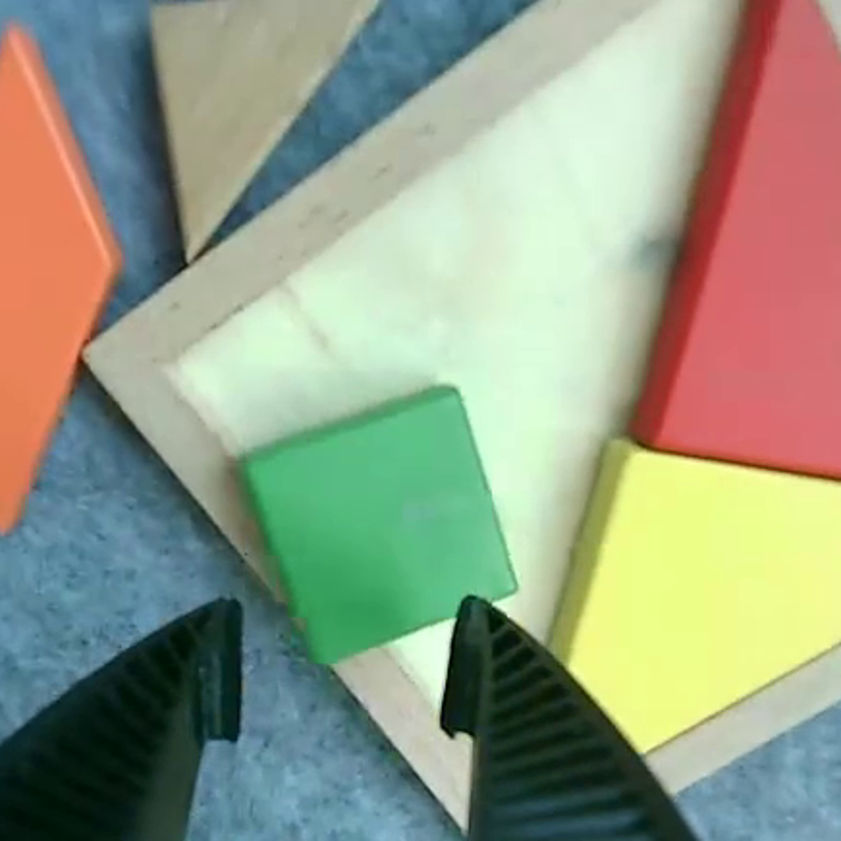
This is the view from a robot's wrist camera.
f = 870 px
What's the green square @ (380, 519)'s width?
Options: 1.8 cm | 3.4 cm
-> 3.4 cm
What depth would a depth sensor at the camera report for the wooden tray @ (336, 203)?
Options: 12.3 cm | 6.8 cm
-> 12.3 cm
